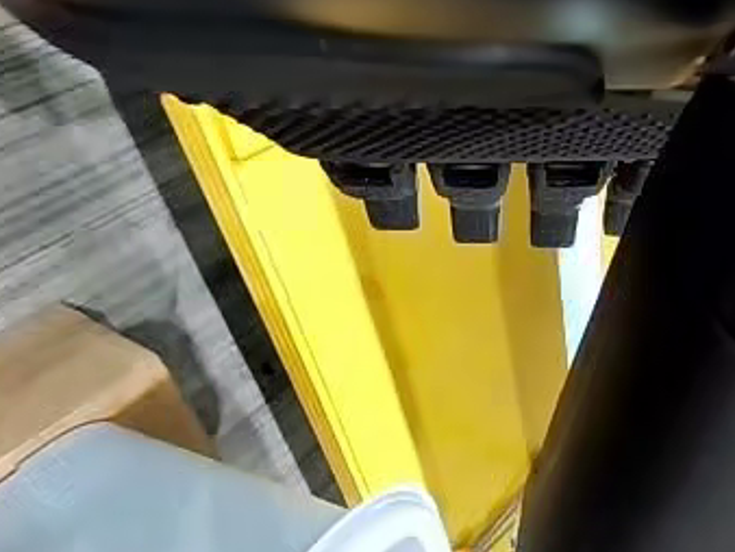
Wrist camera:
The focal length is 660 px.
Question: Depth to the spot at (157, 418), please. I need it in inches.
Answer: Close to 22.6 in.

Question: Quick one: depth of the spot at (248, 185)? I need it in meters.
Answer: Roughly 0.569 m.

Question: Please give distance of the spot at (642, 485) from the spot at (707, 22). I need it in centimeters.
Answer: 4.3 cm

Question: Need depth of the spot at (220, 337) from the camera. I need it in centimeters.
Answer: Estimated at 84.4 cm.

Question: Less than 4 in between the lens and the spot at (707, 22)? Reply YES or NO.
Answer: YES

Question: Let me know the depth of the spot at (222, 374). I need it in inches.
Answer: It's 33.7 in away.

